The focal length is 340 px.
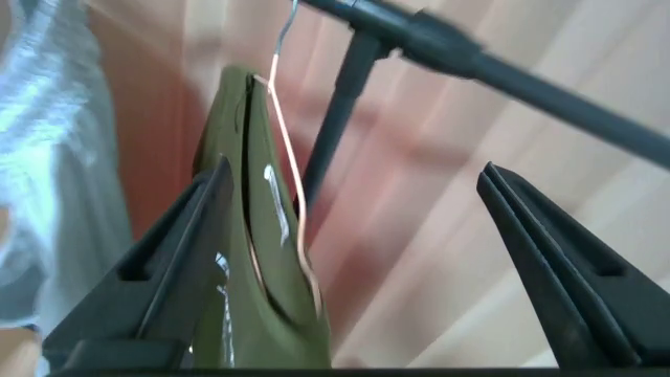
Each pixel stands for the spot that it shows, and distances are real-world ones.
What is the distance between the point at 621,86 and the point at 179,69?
0.569m

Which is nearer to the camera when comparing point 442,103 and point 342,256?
point 442,103

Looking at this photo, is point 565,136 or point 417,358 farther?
point 417,358

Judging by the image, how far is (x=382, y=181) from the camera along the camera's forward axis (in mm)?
556

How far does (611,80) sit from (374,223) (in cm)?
38.8

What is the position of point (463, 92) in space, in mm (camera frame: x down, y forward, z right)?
(-125, 443, 168)

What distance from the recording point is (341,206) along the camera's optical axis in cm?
60.1

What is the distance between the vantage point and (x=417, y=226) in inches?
24.16

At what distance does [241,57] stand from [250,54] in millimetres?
15

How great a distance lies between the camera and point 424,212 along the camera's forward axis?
58.9 cm

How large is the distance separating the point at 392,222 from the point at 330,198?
12.1 centimetres

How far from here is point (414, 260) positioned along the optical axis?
0.676 meters

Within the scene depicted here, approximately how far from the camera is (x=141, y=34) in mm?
429

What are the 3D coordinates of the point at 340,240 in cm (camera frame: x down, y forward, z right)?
(9.9, 65.8, 1.3)

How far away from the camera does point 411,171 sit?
53.6 cm

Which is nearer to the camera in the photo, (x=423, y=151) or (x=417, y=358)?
(x=423, y=151)

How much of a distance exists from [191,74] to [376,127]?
0.275m

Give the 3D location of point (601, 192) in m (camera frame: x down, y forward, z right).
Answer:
(0.005, 0.524, 0.413)

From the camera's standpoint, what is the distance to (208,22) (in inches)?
17.19

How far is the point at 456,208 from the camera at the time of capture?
22.81 inches

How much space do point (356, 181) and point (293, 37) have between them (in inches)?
9.42
